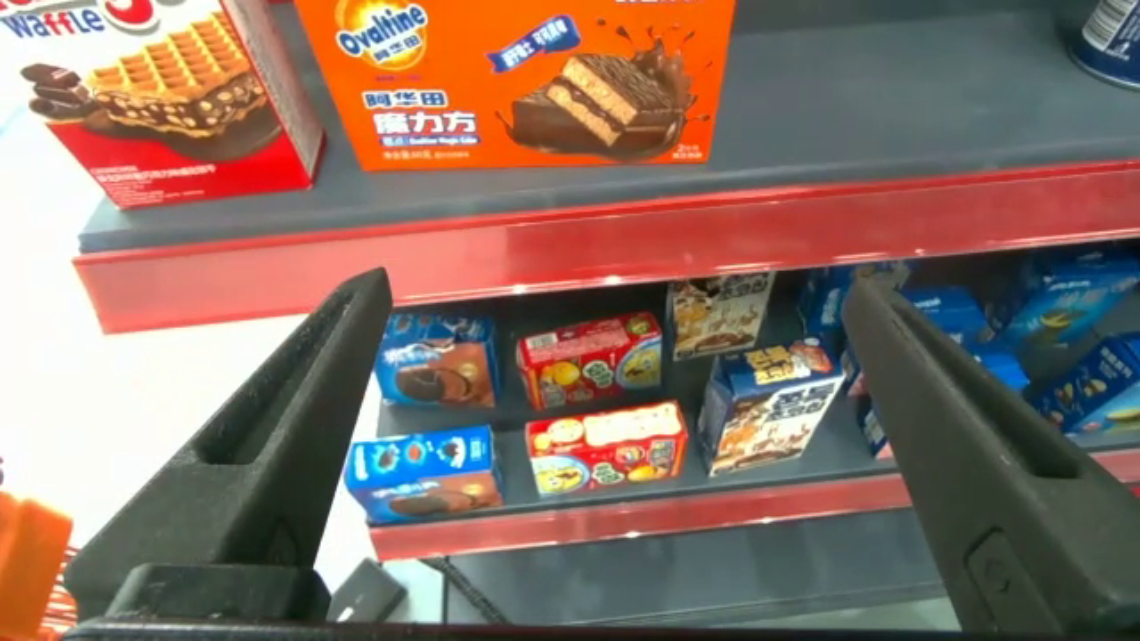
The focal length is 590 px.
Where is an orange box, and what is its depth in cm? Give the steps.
Position in the image: (517, 81)
Edges: (328, 85), (720, 85)
Span in the image = 720 - 328 = 392 px
Physical span ≈ 16.8 cm
Depth = focal length × physical span / span in the image = 590 × 16.8 / 392 = 25.3 cm
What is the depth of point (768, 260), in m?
0.287
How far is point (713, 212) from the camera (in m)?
0.272
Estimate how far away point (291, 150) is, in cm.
26.5
